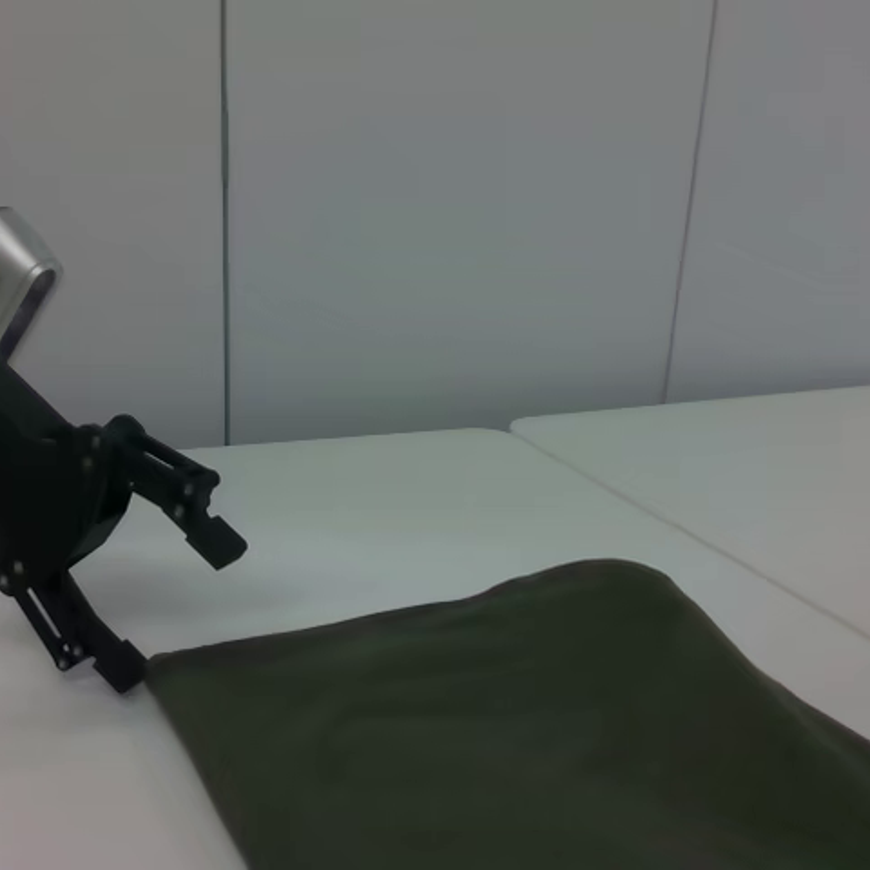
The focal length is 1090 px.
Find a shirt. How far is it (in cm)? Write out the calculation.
Pixel: (541, 725)
Endpoints: (165, 715), (825, 715)
Size in pixels = 825 − 165 = 660 px
Real size ≈ 26.9 cm
Distance from the camera = focal length × real size ÷ size in pixels = 1090 × 26.9 ÷ 660 = 44.4 cm
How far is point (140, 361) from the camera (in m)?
0.809
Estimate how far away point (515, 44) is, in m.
0.821
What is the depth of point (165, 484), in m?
0.436
